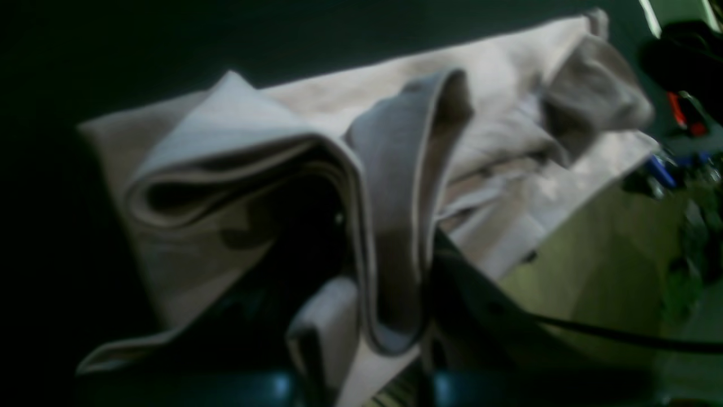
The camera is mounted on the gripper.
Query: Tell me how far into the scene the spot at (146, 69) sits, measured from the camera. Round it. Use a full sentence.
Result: From where the picture was taken, the spot at (146, 69) is about 16 centimeters away.
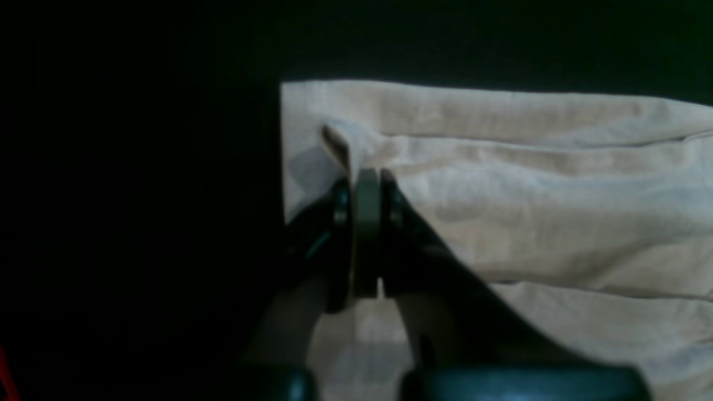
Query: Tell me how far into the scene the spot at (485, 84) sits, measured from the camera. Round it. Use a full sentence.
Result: From where the picture was taken, the spot at (485, 84) is about 13 centimeters away.
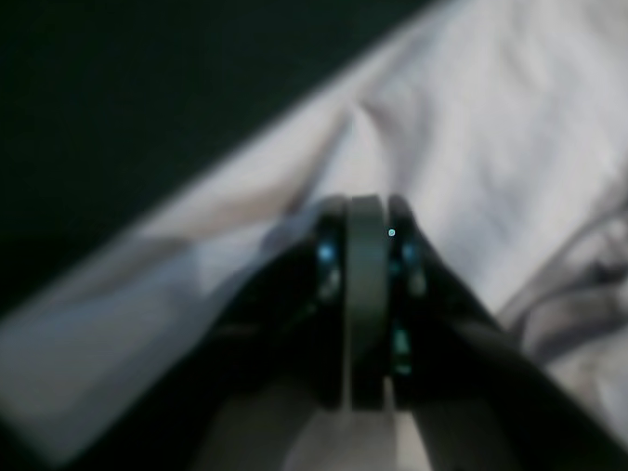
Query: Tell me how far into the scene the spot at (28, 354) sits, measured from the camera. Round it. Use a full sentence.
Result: From where the picture was taken, the spot at (28, 354) is about 11 centimeters away.
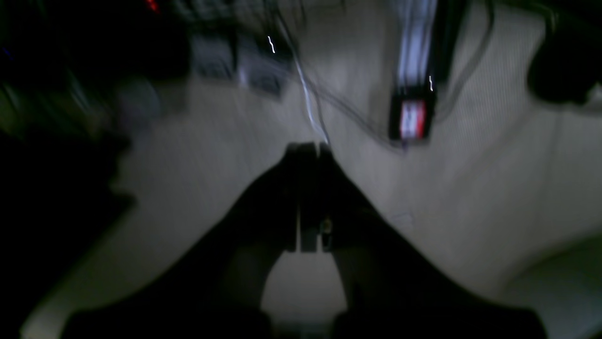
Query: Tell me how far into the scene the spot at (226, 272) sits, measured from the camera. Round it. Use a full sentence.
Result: From where the picture was taken, the spot at (226, 272) is about 6 centimeters away.
